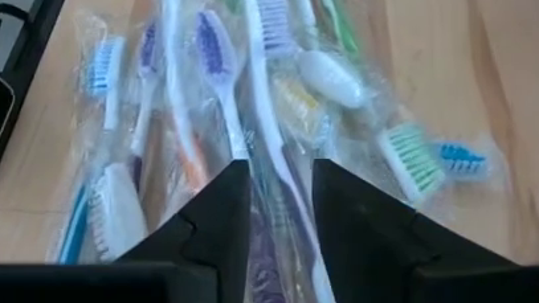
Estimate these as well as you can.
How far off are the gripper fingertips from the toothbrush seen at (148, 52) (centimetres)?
9.8 centimeters.
